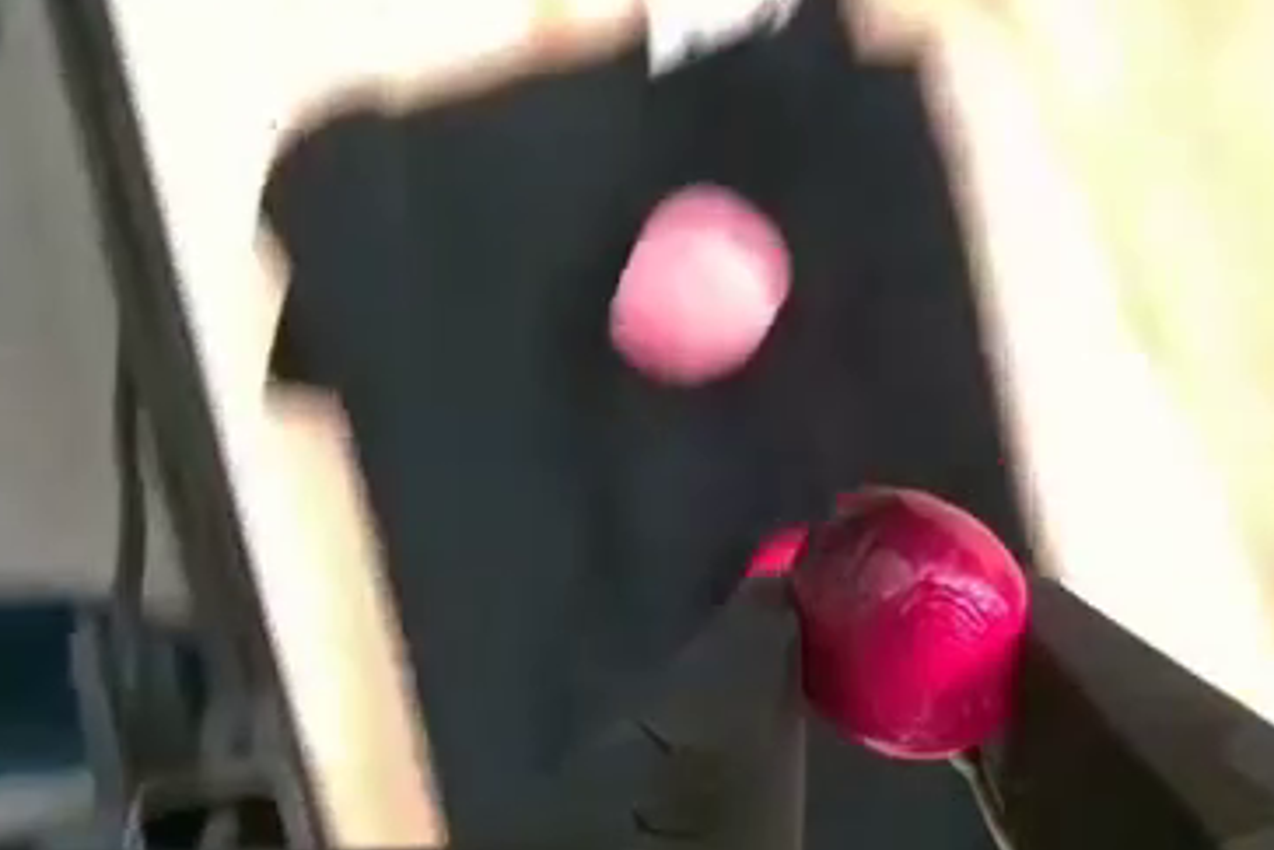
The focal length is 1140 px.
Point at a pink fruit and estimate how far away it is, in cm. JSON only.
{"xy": [908, 585], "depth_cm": 9.3}
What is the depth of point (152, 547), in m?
0.29
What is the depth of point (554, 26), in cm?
28.2
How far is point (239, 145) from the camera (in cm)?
30.0
